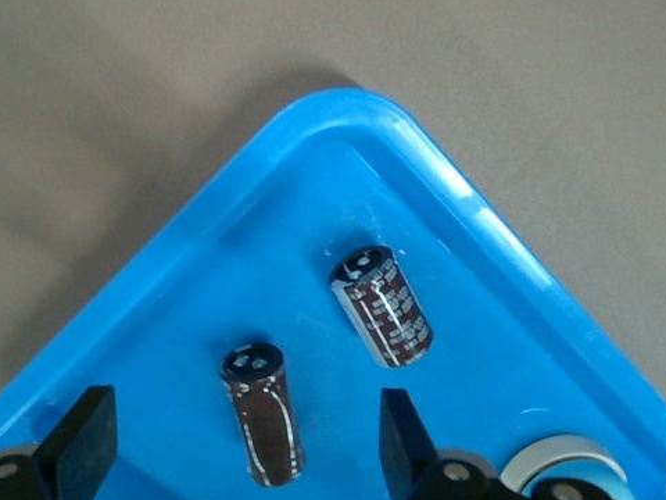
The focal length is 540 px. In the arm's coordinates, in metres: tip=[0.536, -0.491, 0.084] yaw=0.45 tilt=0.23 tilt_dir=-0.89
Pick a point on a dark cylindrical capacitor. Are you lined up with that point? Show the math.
Dark cylindrical capacitor: pixel (253, 371)
Where the gripper would land: (247, 297)
Gap right in the image ≈ 0.001 m
Gap up in the image ≈ -0.027 m
Image right, in the arm's axes = (cos(yaw), sin(yaw)) = (cos(0.45), sin(0.45)) = (0.900, 0.435)
Image up, in the arm's axes = (-sin(yaw), cos(yaw)) = (-0.435, 0.900)
Move = gap right × image right + gap up × image up = 0.001 × (0.900, 0.435) + (-0.027) × (-0.435, 0.900) = (0.013, -0.024) m
New position = tip + move = (0.536, -0.491) + (0.013, -0.024) = (0.549, -0.515) m
Distance to move = √(0.013² + (-0.024)²) = 0.027 m
Lined up (within 0.02 m)? 0.027 ≥ 0.02, so no
